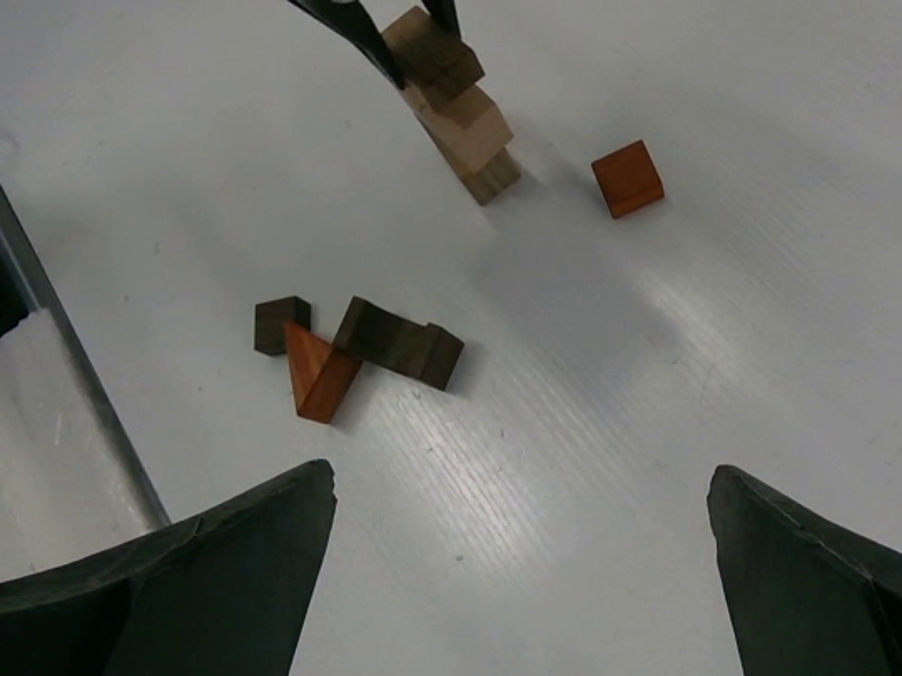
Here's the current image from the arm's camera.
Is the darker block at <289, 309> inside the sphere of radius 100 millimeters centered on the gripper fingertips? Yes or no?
No
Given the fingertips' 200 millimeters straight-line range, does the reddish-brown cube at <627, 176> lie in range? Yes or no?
No
